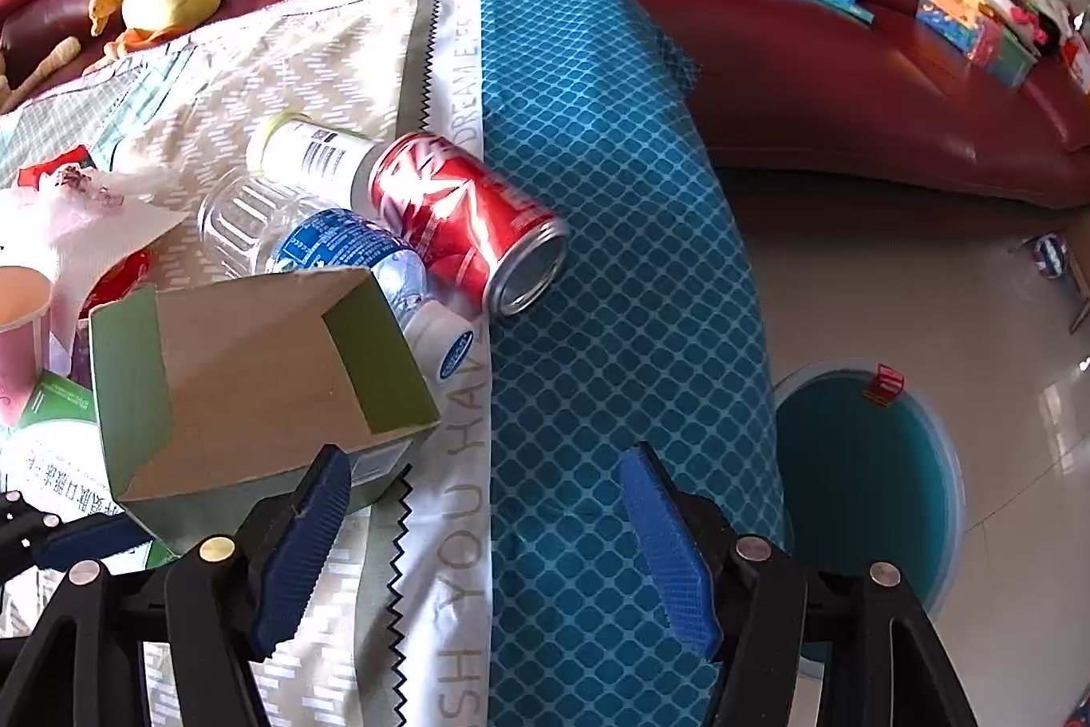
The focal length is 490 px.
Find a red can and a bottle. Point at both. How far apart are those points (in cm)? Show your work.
Red can: at (485, 237), depth ≈ 20.9 cm
Bottle: at (254, 226), depth ≈ 21.5 cm
Offset in the image plane ≈ 11.2 cm
Depth offset = 21.5 − 20.9 = 0.6 cm
Total distance = √(offset in the image plane² + depth offset²) = √(11.2² + 0.6²) = 11.2 cm
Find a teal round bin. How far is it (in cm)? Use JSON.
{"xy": [871, 478], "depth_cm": 32.8}
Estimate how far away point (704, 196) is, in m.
0.266
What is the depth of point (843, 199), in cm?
62.4
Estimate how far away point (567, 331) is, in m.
0.241
